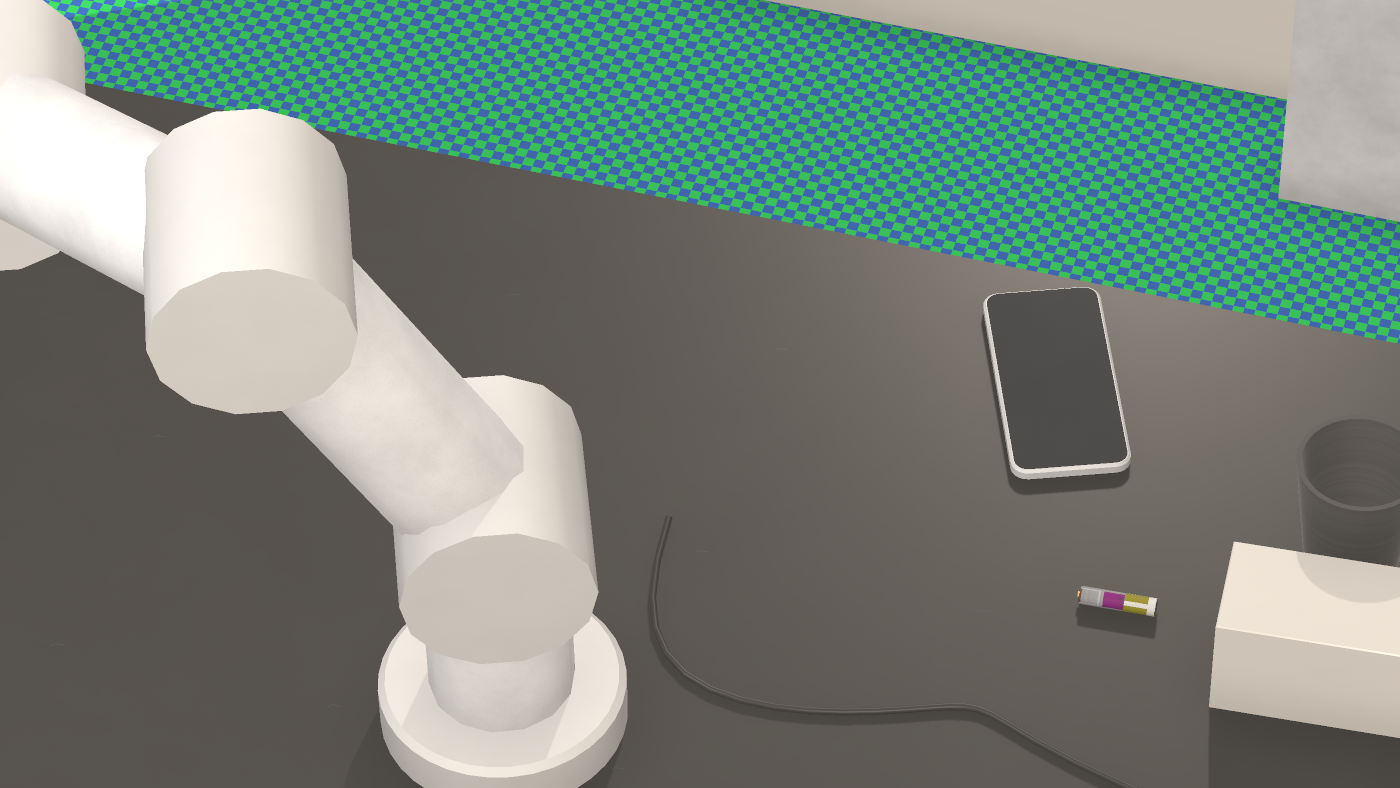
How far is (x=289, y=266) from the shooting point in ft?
8.786

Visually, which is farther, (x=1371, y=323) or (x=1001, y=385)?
(x=1371, y=323)

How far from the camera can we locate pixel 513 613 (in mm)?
2877

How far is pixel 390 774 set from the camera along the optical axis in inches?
118.14

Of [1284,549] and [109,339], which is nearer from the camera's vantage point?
[1284,549]

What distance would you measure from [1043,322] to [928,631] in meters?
0.244

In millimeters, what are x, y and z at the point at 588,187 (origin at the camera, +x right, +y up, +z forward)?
(-68, 126, 3311)

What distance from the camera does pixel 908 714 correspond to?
119.05 inches

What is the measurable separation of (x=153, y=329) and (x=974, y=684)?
0.581 metres

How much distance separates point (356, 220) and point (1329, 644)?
689 millimetres

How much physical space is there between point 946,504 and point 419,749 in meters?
0.361

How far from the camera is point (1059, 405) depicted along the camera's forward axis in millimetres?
3171

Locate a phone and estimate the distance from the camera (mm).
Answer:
(1056, 383), 3183 mm

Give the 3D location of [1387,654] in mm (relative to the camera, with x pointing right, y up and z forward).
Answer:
(375, -142, 2958)

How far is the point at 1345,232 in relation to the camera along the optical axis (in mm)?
4472

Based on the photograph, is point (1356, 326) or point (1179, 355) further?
point (1356, 326)

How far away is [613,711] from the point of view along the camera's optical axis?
2986 millimetres

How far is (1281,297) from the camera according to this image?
442.3 centimetres
